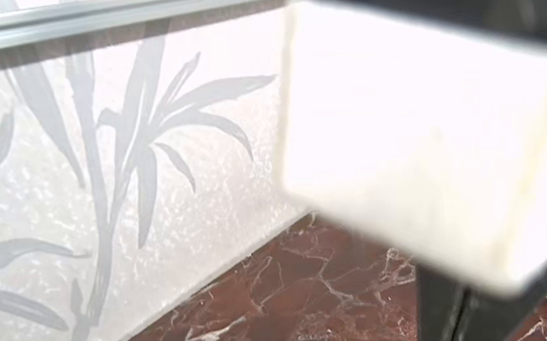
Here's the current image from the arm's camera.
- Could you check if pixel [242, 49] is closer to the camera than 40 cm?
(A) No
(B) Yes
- (A)
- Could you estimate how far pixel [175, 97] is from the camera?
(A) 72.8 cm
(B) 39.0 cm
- (A)
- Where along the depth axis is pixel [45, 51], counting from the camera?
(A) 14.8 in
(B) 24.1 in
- (B)
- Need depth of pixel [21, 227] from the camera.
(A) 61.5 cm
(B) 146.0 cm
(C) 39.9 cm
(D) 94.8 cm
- (A)
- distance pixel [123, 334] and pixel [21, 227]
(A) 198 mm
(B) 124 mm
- (A)
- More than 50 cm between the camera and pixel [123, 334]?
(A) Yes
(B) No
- (A)
